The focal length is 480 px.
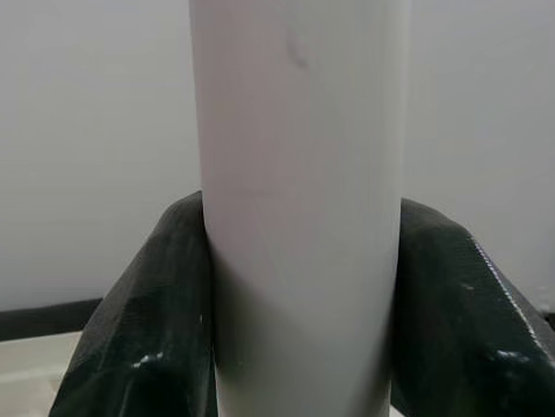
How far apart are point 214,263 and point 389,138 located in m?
0.03

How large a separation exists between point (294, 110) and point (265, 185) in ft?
0.04

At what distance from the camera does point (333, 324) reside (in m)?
0.07

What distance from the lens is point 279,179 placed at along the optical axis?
65 millimetres

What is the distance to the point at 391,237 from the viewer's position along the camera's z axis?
7.2 cm

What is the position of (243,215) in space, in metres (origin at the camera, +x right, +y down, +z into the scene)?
(-0.005, 0.001, 0.068)

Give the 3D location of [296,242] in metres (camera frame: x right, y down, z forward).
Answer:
(0.003, 0.005, 0.066)

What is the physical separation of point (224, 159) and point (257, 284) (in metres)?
0.02

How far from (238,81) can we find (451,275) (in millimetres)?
39

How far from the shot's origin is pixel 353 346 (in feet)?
0.24

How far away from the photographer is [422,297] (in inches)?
2.63

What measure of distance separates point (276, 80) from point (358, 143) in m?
0.01

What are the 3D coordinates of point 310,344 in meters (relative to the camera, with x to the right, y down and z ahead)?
(0.005, 0.020, 0.071)

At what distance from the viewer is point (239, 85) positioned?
0.06 m

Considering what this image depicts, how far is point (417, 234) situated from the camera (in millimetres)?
73

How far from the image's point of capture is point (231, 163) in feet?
0.22

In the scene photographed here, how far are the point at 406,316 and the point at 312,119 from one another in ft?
0.11

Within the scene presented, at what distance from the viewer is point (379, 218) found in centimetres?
6.9
